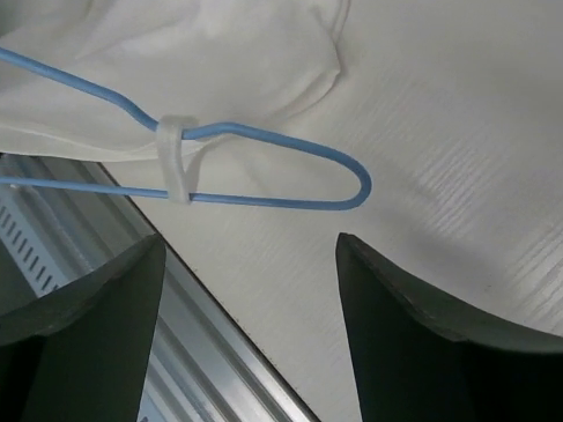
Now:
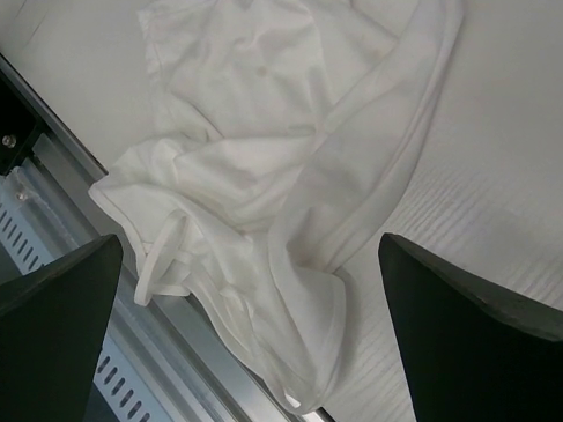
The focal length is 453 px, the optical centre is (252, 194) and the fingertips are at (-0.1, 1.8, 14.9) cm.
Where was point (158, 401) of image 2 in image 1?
[158, 409]
